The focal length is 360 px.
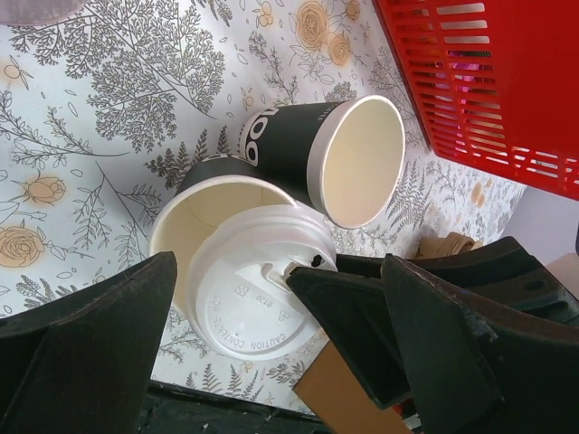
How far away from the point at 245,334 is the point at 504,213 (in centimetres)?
80.9

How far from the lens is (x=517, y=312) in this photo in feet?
0.287

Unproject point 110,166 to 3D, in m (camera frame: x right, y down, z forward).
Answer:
(-0.115, -0.036, 0.237)

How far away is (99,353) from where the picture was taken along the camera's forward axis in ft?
0.294

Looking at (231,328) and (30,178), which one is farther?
(30,178)

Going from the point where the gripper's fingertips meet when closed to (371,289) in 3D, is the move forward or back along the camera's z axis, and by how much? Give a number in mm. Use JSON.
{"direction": "forward", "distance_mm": 24}

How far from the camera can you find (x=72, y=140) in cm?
21.8

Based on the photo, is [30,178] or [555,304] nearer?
[555,304]

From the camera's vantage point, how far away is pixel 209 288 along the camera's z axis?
0.571 ft

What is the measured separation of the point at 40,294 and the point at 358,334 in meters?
0.205

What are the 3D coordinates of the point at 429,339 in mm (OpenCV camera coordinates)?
(43, 35, 104)

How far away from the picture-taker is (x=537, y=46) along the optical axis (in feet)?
0.891

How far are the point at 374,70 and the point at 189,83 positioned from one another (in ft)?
0.704

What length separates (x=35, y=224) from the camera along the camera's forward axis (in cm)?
21.9

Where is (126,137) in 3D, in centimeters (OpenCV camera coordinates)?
(-10.5, -5.6, 23.8)

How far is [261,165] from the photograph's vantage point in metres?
0.264

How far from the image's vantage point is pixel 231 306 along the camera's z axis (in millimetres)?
183

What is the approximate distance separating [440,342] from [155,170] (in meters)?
0.221

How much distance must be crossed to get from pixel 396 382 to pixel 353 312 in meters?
0.041

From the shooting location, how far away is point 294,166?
23.3 cm

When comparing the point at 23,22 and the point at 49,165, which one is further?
the point at 49,165

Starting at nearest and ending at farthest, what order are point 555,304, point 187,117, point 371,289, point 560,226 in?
point 555,304
point 371,289
point 187,117
point 560,226

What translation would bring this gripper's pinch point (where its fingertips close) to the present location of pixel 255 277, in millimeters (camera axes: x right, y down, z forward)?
(-12, 11, 31)

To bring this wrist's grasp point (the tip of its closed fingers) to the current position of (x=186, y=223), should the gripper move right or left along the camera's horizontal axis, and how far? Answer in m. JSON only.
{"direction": "left", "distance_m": 0.049}

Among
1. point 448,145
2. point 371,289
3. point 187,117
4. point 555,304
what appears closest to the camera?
point 555,304

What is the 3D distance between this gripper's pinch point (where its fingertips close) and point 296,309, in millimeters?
59

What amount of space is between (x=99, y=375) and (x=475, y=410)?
0.297 ft
